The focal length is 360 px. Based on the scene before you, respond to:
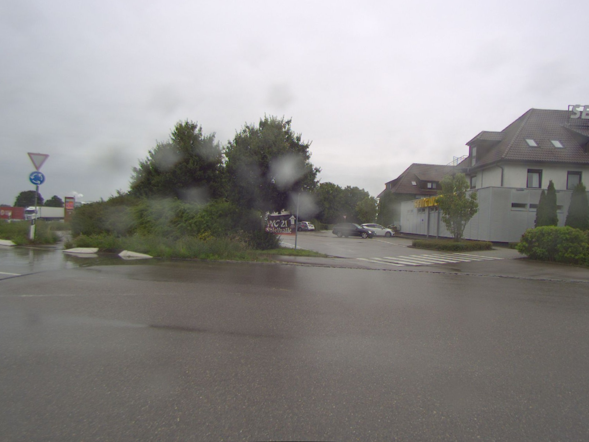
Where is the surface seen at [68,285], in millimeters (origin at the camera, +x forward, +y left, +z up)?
(6912, 4310, -1176)

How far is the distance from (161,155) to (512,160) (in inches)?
1046

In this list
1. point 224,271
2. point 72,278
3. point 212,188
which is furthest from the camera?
point 212,188

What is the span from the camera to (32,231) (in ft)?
51.6

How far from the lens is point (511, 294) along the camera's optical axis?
758 cm

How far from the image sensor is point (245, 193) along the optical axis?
1697 centimetres

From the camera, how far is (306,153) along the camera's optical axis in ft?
58.4

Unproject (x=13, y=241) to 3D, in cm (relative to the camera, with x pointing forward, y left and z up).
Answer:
(1451, 1120, -79)

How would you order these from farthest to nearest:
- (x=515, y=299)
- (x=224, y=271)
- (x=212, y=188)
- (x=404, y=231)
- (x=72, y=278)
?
1. (x=404, y=231)
2. (x=212, y=188)
3. (x=224, y=271)
4. (x=72, y=278)
5. (x=515, y=299)

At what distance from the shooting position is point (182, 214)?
18.0 meters

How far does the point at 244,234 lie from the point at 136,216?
6375 millimetres

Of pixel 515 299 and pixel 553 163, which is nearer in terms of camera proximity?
pixel 515 299

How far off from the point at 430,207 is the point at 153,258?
2852cm

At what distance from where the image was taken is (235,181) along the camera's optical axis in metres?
17.0

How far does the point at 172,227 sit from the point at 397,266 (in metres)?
11.1

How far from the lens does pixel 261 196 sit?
17.4m

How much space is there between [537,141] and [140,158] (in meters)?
32.8

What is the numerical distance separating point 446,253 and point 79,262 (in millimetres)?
15316

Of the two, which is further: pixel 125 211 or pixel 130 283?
pixel 125 211

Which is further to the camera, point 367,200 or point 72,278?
point 367,200

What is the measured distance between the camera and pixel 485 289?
7.94m

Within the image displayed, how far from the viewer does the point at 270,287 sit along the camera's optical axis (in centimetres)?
1692

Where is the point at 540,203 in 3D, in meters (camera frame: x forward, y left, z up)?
(21.58, -14.66, 1.01)
